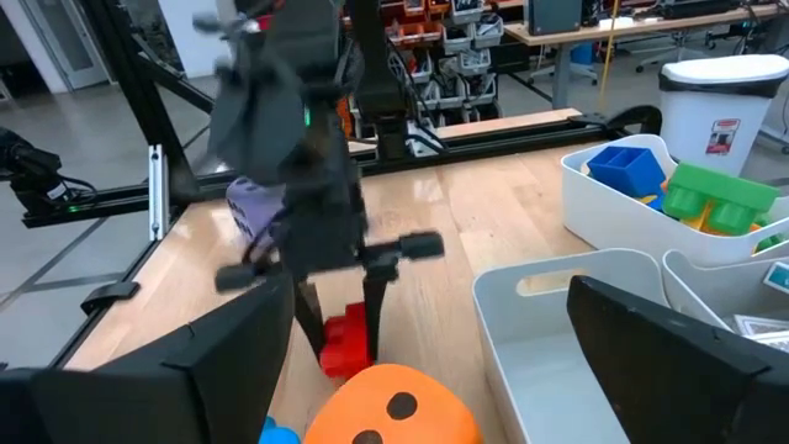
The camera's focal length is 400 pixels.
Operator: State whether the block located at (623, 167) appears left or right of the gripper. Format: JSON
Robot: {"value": "right"}
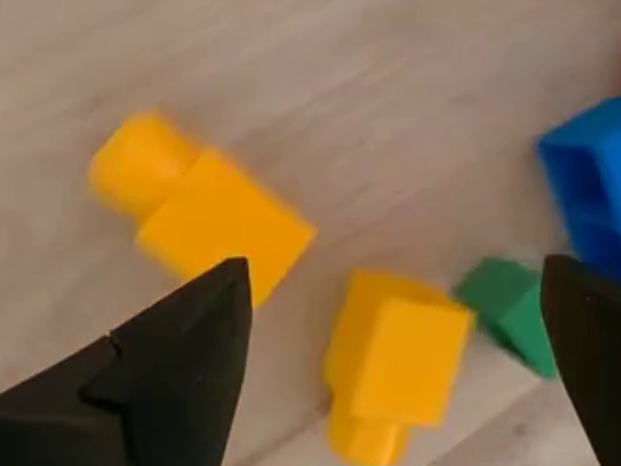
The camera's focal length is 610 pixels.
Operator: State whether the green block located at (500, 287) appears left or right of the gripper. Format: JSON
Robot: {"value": "right"}
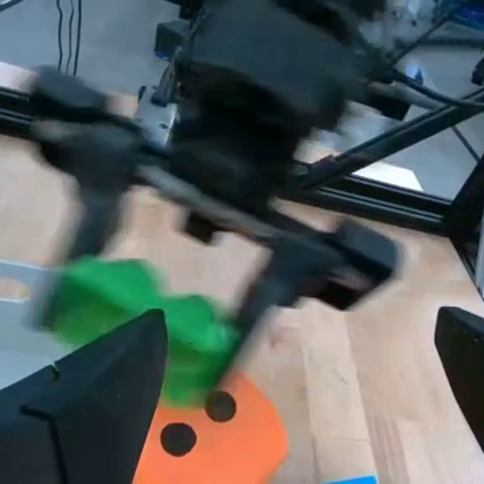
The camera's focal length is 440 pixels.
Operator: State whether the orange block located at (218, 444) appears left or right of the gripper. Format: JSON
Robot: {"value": "left"}
